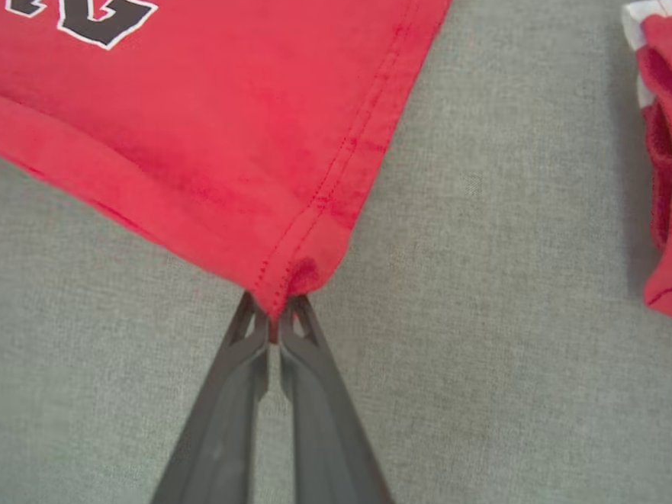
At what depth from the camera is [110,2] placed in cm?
17.6

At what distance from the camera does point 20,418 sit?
0.16m

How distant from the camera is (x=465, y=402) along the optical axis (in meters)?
0.16

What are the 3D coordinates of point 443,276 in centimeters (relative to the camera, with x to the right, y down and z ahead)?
(4.4, 1.0, 16.3)

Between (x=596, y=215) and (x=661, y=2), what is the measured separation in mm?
90

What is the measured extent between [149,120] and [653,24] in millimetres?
207

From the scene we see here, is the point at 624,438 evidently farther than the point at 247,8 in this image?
No

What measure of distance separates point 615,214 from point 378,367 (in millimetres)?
116

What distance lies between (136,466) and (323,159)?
160 millimetres

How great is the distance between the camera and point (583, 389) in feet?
0.51

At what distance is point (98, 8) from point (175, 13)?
4.5 centimetres

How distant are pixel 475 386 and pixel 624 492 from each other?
0.07 meters

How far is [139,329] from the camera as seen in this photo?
6.44 inches

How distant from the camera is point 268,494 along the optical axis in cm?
15.3

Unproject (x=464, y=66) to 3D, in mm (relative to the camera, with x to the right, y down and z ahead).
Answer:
(59, -86, 179)

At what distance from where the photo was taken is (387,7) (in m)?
0.18

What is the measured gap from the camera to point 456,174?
169 mm

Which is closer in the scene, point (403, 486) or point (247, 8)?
point (403, 486)

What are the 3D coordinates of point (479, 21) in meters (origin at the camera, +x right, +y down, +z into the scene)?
(0.068, -0.110, 0.184)

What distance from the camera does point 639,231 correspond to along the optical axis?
6.49 inches
